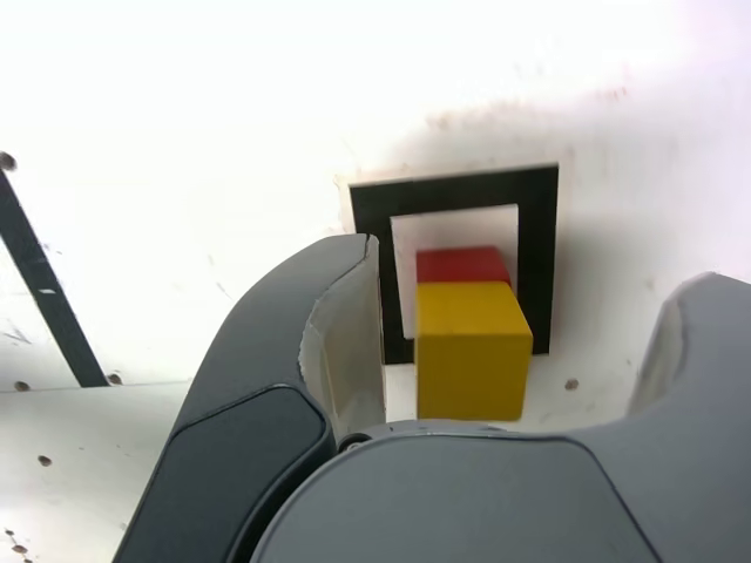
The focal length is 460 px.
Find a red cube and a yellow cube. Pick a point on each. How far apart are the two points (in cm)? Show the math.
Red cube: at (464, 265), depth ≈ 21.2 cm
Yellow cube: at (472, 350), depth ≈ 16.5 cm
Difference in the image plane ≈ 3.3 cm
Depth difference = 21.2 - 16.5 = 4.7 cm
Distance = √(difference in the image plane² + depth difference²) = √(3.3² + 4.7²) = 5.7 cm
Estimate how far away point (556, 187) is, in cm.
21.3
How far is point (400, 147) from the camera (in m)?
0.210
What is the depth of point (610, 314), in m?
0.242
